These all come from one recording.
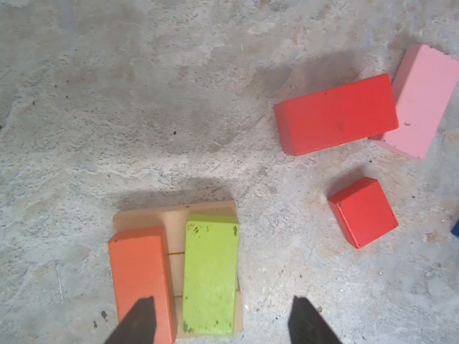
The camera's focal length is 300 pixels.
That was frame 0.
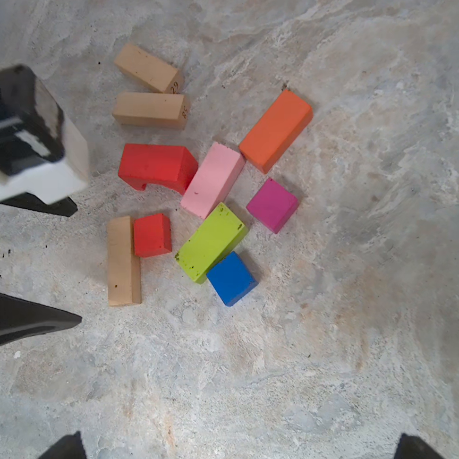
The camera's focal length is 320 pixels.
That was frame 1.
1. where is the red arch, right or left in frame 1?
left
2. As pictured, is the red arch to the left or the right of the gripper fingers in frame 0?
right
